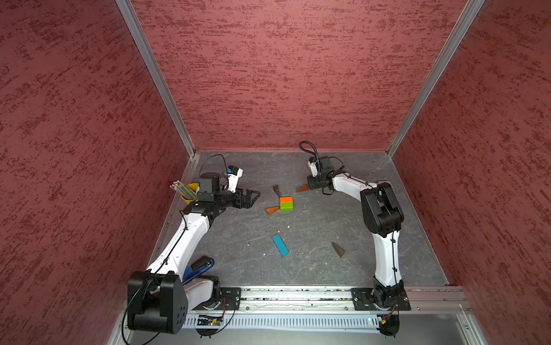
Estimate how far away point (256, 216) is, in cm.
97.1
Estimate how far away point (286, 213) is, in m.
0.982
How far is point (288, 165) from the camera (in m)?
1.167
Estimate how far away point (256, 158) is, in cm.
119.9
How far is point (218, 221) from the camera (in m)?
0.950
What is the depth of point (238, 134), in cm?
116.6
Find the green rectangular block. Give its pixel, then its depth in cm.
(283, 206), 96.8 cm
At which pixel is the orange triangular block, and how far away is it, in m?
(270, 211), 0.960 m
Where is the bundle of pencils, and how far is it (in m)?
(185, 190), 0.891 m
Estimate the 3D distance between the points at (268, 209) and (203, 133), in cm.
58.2
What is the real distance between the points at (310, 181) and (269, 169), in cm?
28.5
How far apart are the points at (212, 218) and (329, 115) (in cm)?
76.5
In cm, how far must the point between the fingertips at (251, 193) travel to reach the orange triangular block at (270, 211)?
18.0
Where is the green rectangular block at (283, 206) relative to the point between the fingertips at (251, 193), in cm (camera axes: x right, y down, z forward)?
13.1, 7.9, 14.3
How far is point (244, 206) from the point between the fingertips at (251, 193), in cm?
9.6
